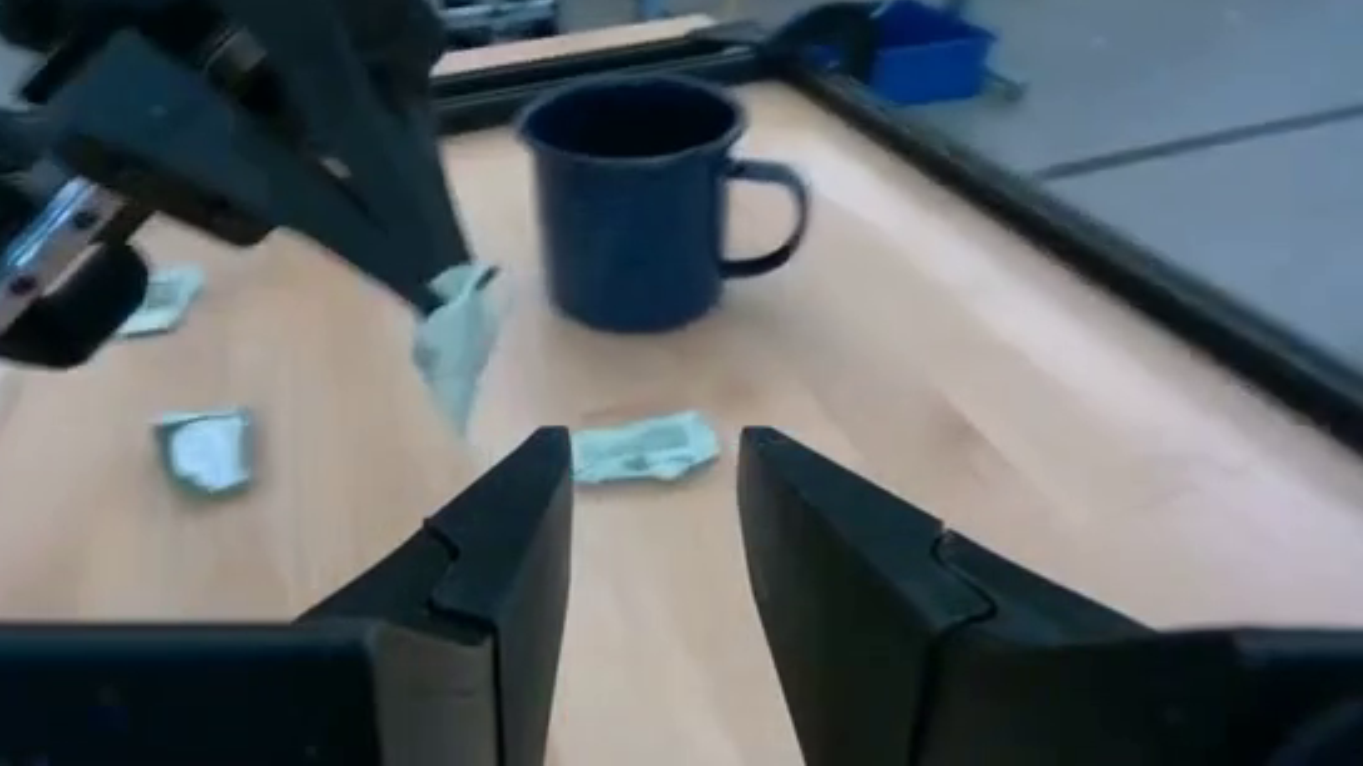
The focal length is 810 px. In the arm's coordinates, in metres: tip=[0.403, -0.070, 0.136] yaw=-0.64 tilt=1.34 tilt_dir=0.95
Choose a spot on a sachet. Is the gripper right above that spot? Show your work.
Sachet: pixel (457, 341)
Going straight down, the gripper lands: below the picture
Gap right in the picture ≈ -0.030 m
Gap up in the picture ≈ 0.029 m
Picture right, in the arm's axes = (cos(yaw), sin(yaw)) = (cos(-0.64), sin(-0.64)) = (0.802, -0.597)
Picture up, in the arm's axes = (-sin(yaw), cos(yaw)) = (0.597, 0.802)
Move = gap right * picture right + gap up * picture up = -0.030 * (0.802, -0.597) + 0.029 * (0.597, 0.802) = (-0.007, 0.041) m
Target = tip + move = (0.403, -0.070) + (-0.007, 0.041) = (0.396, -0.029) m
Length of the move = sqrt((-0.007)^2 + 0.041^2) = 0.042 m
Lined up (within 0.02 m)? 0.042 >= 0.02, so no
